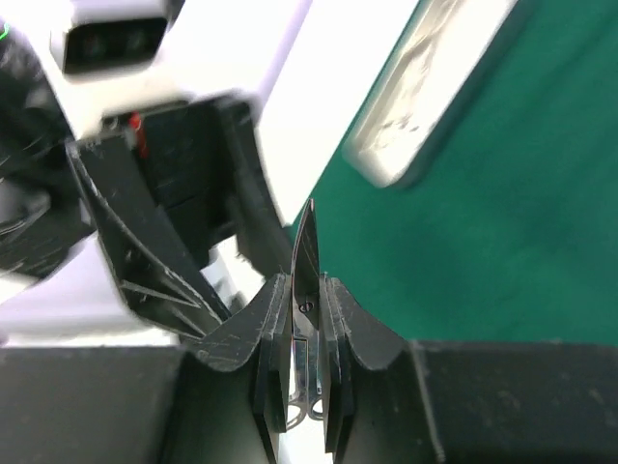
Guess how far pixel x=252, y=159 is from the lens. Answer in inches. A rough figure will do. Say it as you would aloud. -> Eight inches.
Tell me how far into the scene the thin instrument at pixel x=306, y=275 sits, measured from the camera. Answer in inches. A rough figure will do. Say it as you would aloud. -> Six inches.
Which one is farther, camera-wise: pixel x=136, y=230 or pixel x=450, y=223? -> Pixel x=450, y=223.
